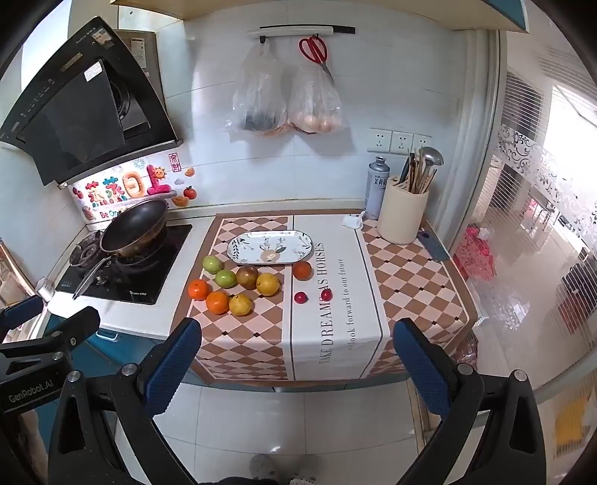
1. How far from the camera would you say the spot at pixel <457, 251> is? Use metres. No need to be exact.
0.79 metres
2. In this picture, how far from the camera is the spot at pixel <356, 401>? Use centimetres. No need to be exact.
102 centimetres
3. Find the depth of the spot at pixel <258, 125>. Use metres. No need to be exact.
0.59 metres
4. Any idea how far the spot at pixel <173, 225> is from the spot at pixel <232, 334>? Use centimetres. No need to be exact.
62 centimetres
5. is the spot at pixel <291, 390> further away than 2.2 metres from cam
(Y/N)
N
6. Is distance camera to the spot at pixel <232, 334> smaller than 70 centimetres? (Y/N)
Y
